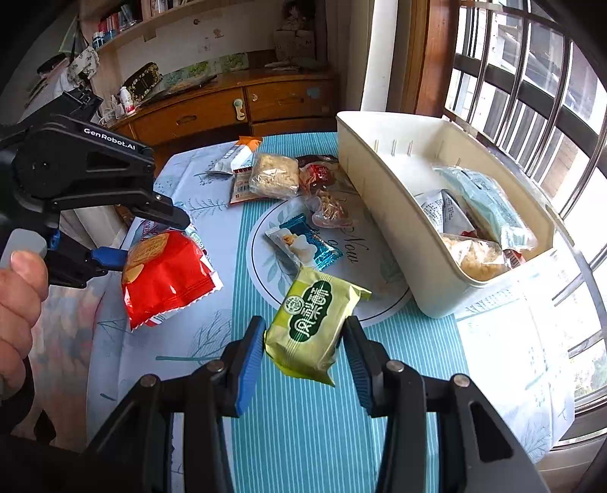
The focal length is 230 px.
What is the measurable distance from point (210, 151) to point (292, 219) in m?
0.293

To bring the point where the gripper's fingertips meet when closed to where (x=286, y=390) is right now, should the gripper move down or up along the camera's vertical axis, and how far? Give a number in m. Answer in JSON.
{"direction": "down", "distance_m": 0.075}

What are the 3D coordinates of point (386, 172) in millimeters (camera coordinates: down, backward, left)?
(-90, -215, -83)

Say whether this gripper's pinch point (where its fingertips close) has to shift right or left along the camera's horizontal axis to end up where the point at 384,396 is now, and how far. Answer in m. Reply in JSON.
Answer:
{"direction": "right", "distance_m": 0.027}

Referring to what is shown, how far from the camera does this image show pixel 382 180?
0.230 meters

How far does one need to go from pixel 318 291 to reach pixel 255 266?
0.146 m

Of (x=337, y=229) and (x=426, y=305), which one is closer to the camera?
(x=426, y=305)

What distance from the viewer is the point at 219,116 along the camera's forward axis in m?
0.721

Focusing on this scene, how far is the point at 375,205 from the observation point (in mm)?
265

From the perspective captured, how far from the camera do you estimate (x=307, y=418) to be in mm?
164

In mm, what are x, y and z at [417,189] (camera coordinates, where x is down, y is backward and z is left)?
(-116, -330, -183)

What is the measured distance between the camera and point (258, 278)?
24.5 cm

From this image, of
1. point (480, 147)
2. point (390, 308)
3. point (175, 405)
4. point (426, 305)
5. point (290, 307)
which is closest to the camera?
point (175, 405)

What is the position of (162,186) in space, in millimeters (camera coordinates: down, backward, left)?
(-141, -362, 267)

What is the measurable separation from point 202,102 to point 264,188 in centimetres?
70.6

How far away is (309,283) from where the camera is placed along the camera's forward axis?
0.124m

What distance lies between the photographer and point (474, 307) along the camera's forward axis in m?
0.213

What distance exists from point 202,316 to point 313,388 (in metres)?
0.132

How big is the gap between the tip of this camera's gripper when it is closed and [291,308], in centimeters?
1.8

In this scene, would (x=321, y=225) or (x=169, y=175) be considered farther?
(x=169, y=175)

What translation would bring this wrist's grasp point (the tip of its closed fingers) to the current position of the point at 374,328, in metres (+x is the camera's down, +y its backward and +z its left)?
(0.028, -0.080, -0.066)

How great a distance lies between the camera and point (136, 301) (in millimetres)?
120

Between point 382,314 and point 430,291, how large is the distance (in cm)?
5.4

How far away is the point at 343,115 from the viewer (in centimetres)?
30.8

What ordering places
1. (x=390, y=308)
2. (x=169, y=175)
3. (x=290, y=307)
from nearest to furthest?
(x=290, y=307)
(x=390, y=308)
(x=169, y=175)

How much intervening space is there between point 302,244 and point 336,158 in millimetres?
221
